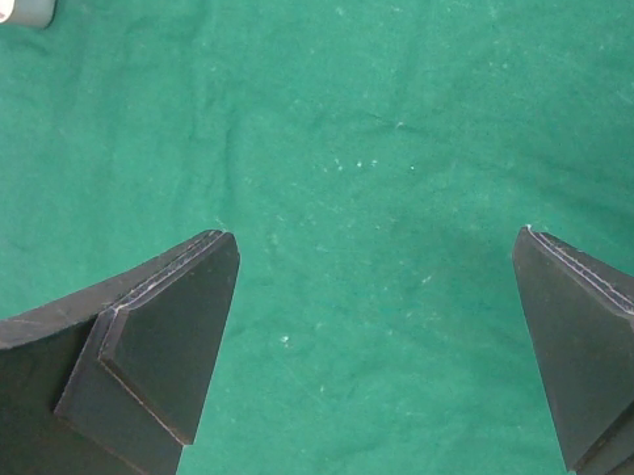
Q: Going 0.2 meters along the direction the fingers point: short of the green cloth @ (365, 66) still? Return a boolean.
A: False
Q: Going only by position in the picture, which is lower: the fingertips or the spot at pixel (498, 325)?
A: The spot at pixel (498, 325)
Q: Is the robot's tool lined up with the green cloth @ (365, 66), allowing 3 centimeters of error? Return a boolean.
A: False
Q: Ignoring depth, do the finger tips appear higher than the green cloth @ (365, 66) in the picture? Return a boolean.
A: False
